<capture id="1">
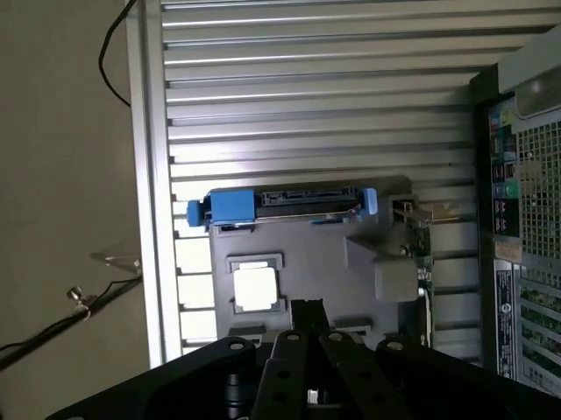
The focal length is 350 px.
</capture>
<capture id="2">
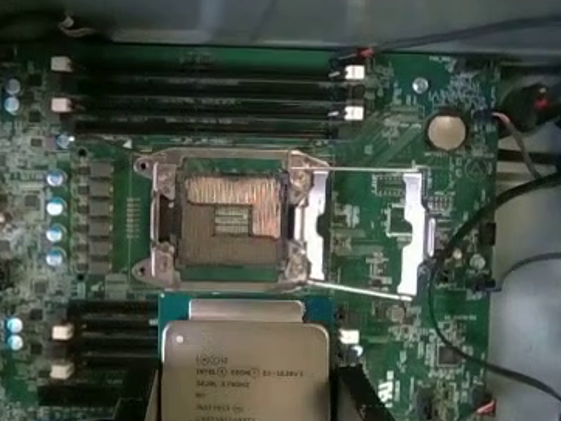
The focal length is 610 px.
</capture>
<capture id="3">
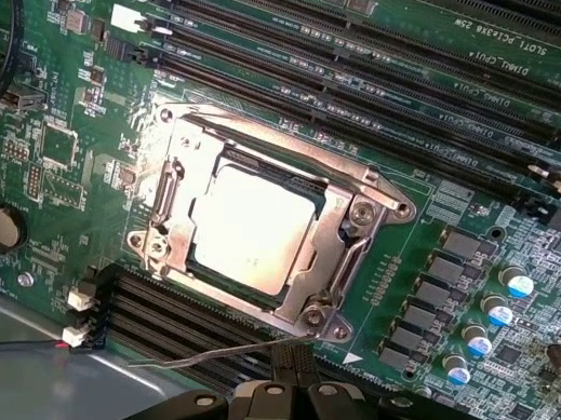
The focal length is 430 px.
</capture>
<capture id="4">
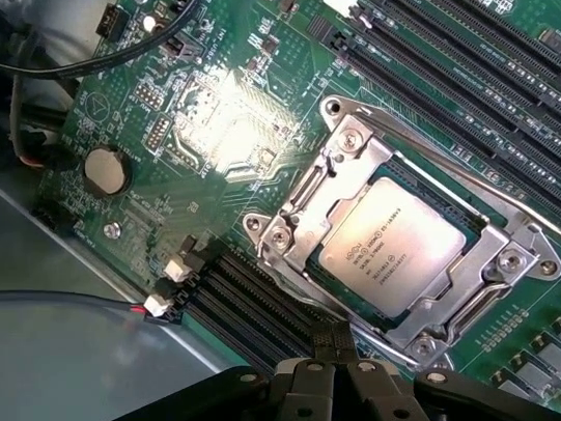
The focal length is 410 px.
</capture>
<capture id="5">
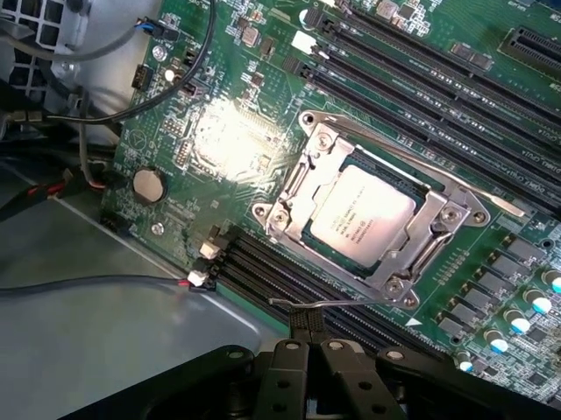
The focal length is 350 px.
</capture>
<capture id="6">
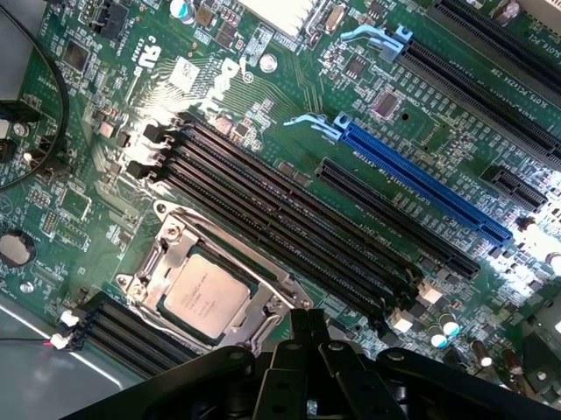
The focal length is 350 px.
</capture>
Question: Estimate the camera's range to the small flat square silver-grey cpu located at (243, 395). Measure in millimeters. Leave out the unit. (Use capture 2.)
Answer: 142

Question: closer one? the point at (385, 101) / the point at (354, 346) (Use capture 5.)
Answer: point at (354, 346)

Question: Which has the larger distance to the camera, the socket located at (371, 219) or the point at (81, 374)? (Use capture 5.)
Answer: socket located at (371, 219)

